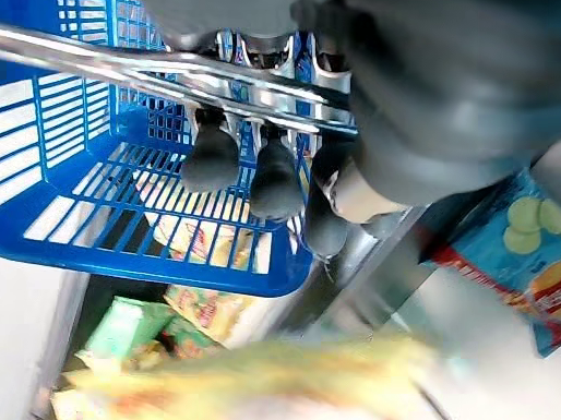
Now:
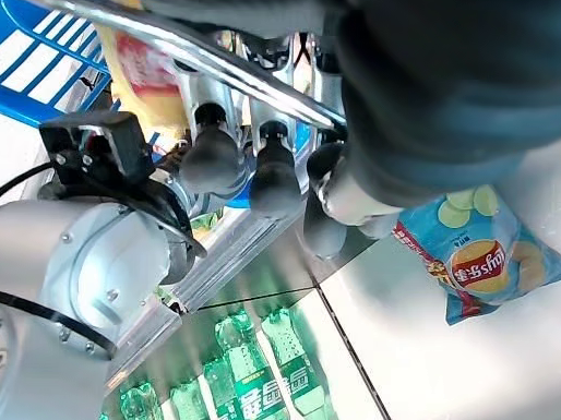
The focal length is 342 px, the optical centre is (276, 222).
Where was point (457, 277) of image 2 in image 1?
[541, 305]
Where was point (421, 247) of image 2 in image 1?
[493, 280]
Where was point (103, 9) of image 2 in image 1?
moved
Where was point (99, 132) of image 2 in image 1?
moved
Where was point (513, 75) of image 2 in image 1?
on the gripper
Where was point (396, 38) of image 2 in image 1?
on the gripper
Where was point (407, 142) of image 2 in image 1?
on the gripper
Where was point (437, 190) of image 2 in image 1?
on the gripper
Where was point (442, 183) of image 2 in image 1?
on the gripper
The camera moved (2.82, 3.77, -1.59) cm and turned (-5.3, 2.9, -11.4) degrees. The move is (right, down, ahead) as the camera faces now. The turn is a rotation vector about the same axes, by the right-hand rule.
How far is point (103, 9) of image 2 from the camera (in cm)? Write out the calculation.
Same point in image 1: it moved, so can't triangulate
Depth ~ 8.1 cm
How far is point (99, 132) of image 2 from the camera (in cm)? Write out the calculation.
Same point in image 1: it moved, so can't triangulate
Depth ~ 18.2 cm
